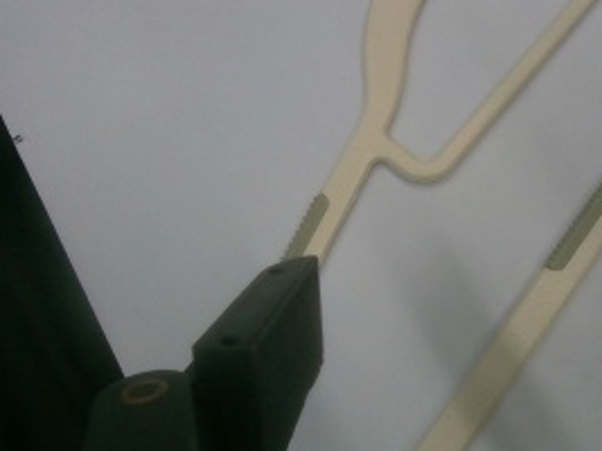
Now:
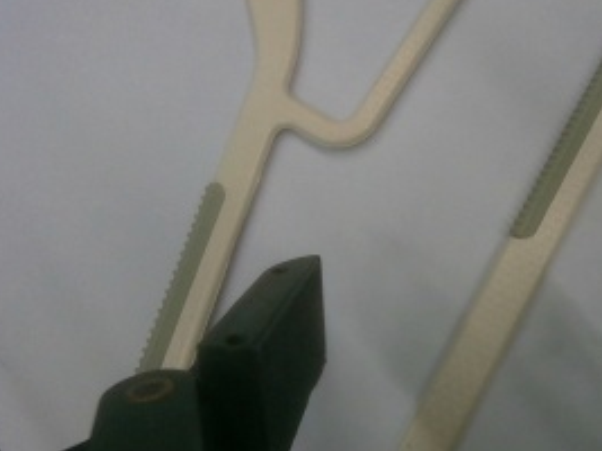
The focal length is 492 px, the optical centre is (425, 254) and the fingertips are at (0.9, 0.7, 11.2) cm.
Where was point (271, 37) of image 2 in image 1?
[379, 89]
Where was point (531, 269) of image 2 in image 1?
[558, 295]
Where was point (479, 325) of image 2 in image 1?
[509, 336]
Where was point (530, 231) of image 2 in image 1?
[562, 264]
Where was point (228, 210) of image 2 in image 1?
[330, 217]
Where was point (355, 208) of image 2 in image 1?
[425, 231]
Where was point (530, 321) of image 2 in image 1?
[552, 336]
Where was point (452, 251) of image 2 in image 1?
[497, 273]
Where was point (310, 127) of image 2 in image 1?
[400, 162]
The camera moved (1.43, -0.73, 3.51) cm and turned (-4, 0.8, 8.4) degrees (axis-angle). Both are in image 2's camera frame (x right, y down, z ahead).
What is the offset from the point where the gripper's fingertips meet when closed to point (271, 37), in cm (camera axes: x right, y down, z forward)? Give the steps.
Same point in image 1: (379, 89)
Lens distortion: small
With the camera's turn undone = (379, 89) rotated by (4, -0.8, -8.4) degrees = (344, 59)
Disparity in x = 344 - 271 = 73 px
Pixels from centre = 344 - 425 = -81 px
Depth = (focal length * move right - pixels from centre * move ahead) / disparity = (492 * 1.43 - (-81) * 3.51) / 73 = (703.56 - (-284.31)) / 73 = 987.87 / 73 = 13.5 cm
Right of the camera = (x - centre x) * depth / focal length = (271 - 425) * 13.5 / 492 = -4.2 cm
Down from the camera = (y - centre y) * depth / focal length = (37 - 254) * 13.5 / 492 = -6.0 cm
From the fingertips = (right, down, depth) - fingertips = (-4.2, -6.0, 13.5) - (0.9, 0.7, 11.2) = (-5.1, -6.7, 2.3) cm
Between the fingers? no
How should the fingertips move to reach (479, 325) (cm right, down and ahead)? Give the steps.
Same point in image 1: (509, 336)
Lens distortion: small
With the camera's turn undone = (509, 336) rotated by (4, -0.8, -8.4) degrees = (510, 289)
Disparity in y = 289 - 325 = -36 px
Pixels from centre = 289 - 254 = 35 px
Depth = (focal length * move down - pixels from centre * move ahead) / disparity = (492 * (-0.73) - 35 * 3.51) / (-36) = (-359.16 - 122.85) / (-36) = -482.01 / (-36) = 13.4 cm
Right of the camera = (x - centre x) * depth / focal length = (479 - 425) * 13.4 / 492 = 1.5 cm
Down from the camera = (y - centre y) * depth / focal length = (325 - 254) * 13.4 / 492 = 1.9 cm
From the fingertips = (right, down, depth) - fingertips = (1.5, 1.9, 13.4) - (0.9, 0.7, 11.2) = (0.6, 1.2, 2.2) cm
Between the fingers? no
